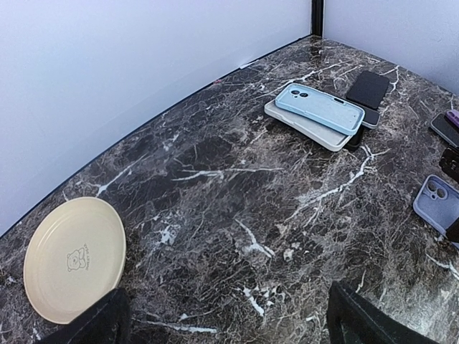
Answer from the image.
Does the cream plate @ (72, 258) lie on the left-hand or right-hand side of the gripper?
left
Camera distance of the pale blue case @ (319, 107)? Use mm. Just the number.
390
how far do the fingers have to go forward to get to the cream plate @ (72, 258)
Use mm. Just the number.
165
side-to-side offset of the pale blue case @ (319, 107) from fingertips
Use mm. Just the number. Count right as positive.
159
Please tell me how far I should go up or down in the end effector's frame to center on the pale blue case @ (319, 107). Use mm. Just the number. Positive means up.
31
